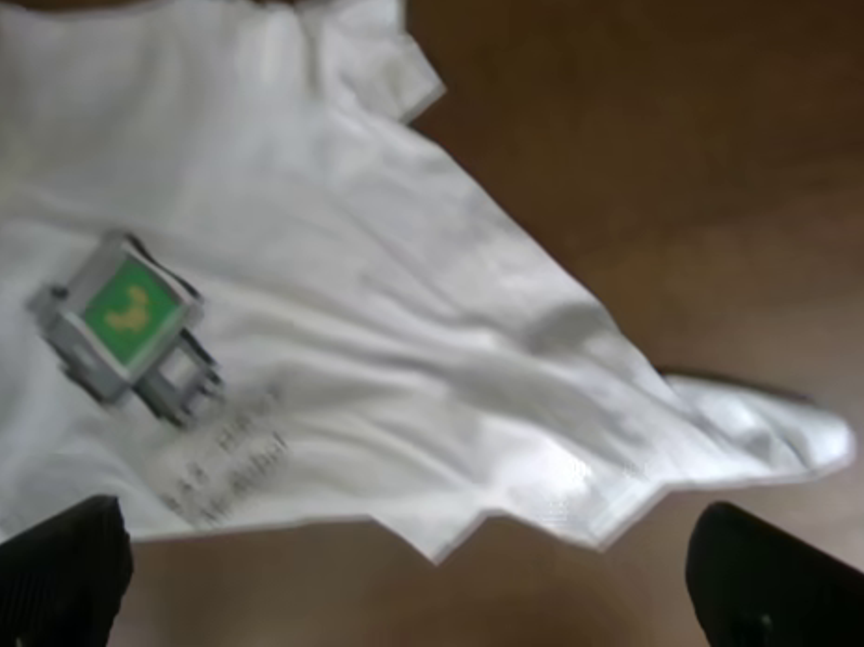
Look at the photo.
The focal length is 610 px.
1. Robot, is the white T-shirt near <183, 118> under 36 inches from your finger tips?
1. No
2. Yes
2
